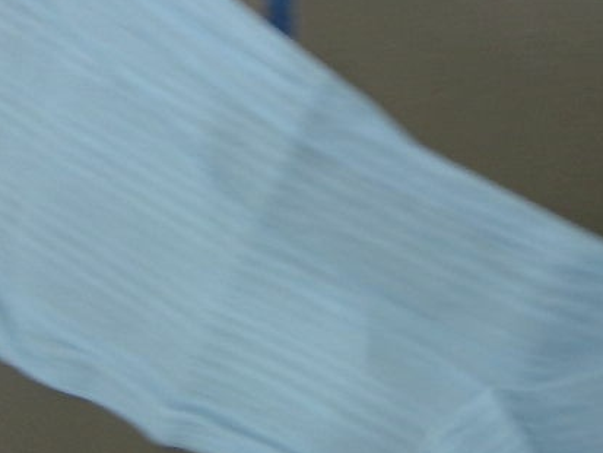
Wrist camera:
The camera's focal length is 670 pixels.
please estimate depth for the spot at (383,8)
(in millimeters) 216 mm
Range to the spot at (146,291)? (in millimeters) 248 mm
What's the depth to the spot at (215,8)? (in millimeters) 233 mm
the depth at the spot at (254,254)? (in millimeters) 235 mm
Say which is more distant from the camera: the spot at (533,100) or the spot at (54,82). the spot at (54,82)
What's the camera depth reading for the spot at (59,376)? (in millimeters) 261 mm
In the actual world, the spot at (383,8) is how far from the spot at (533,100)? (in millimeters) 57 mm
